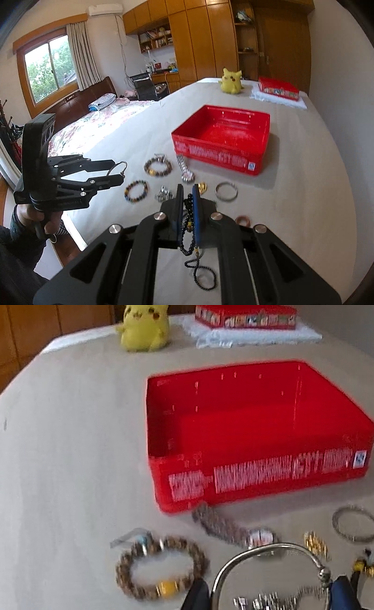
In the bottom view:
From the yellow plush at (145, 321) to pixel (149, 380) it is 37 centimetres.
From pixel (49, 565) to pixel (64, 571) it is 2 centimetres.
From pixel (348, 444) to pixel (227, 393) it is 24 centimetres.
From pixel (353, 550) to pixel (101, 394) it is 53 centimetres.
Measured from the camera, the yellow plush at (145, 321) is 78 centimetres away.
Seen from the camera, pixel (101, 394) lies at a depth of 63 centimetres.
